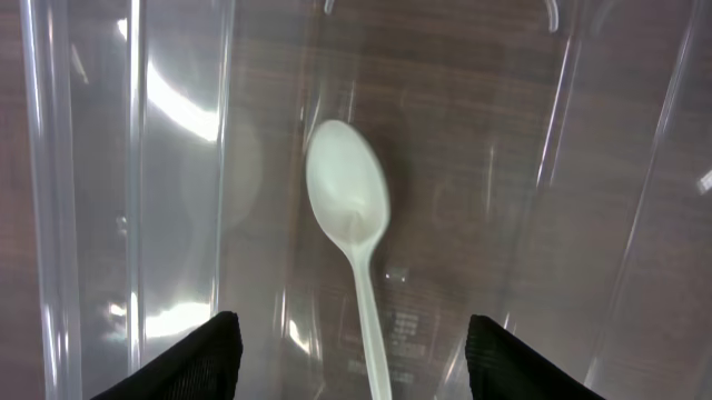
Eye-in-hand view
How far would my fingertips travel in a straight line to get to the spoon at (354, 217) (inches)? -> 3.1
